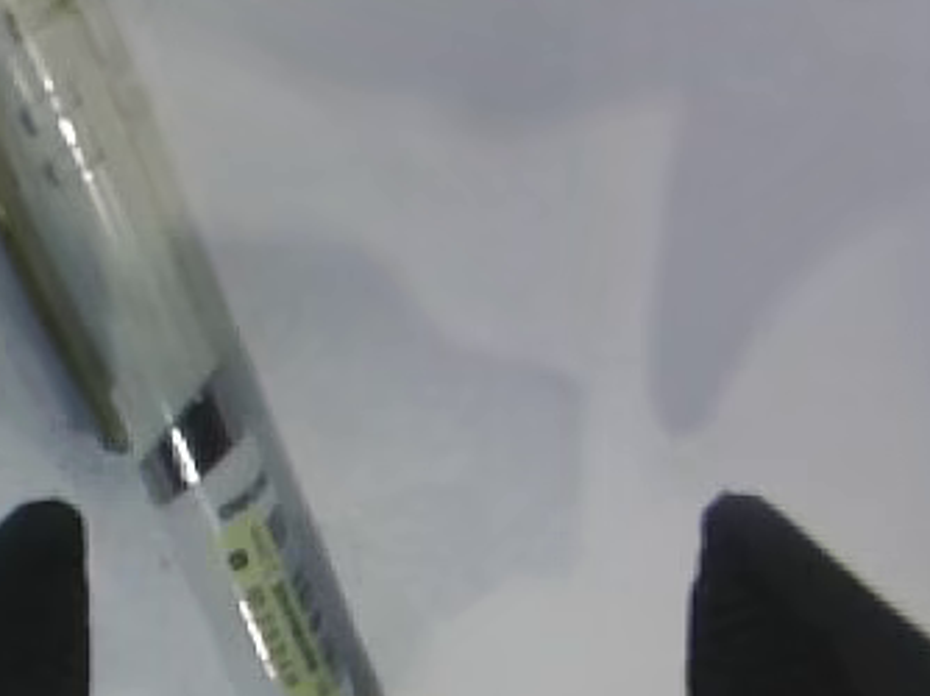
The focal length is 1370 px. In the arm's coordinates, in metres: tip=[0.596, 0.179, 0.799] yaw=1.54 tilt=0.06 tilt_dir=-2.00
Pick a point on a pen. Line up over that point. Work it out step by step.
Pen: pixel (37, 84)
Spot straight below the gripper: (397, 479)
Gap right in the image: about -0.031 m
Gap up in the image: about 0.043 m
Image right, in the arm's axes = (cos(yaw), sin(yaw)) = (cos(1.54), sin(1.54)) = (0.031, 1.000)
Image up, in the arm's axes = (-sin(yaw), cos(yaw)) = (-1.000, 0.031)
Move = gap right * image right + gap up * image up = -0.031 * (0.031, 1.000) + 0.043 * (-1.000, 0.031) = (-0.044, -0.030) m
Goal = tip + move = (0.596, 0.179) + (-0.044, -0.030) = (0.552, 0.149) m
Distance to move = sqrt((-0.044)^2 + (-0.030)^2) = 0.053 m
Lined up before moving (within 0.02 m)? 0.053 >= 0.02, so no
